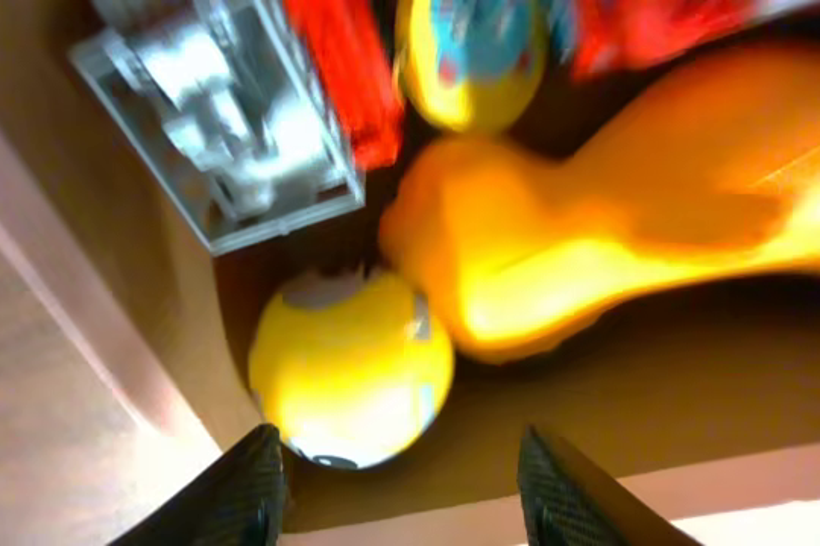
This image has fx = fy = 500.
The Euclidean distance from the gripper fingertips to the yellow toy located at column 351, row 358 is 1.5 in.
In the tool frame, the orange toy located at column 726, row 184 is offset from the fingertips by 3.0 in to the right, 1.6 in up and 1.6 in forward.
